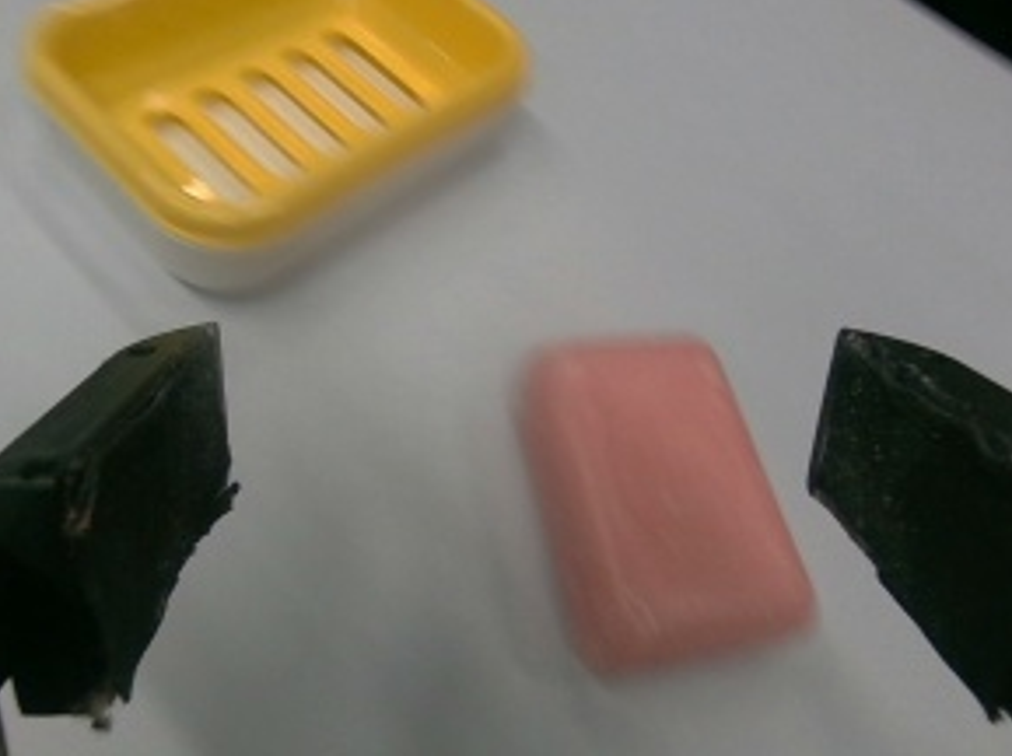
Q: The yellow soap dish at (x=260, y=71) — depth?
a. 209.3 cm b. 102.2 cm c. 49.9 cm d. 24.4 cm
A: d
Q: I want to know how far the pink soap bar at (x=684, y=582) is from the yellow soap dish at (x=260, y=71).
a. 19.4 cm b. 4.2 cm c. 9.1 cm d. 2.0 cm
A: a
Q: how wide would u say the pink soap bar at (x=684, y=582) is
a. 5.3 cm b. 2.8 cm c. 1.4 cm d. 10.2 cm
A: a
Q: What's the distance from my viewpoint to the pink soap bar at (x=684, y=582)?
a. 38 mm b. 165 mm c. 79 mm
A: b
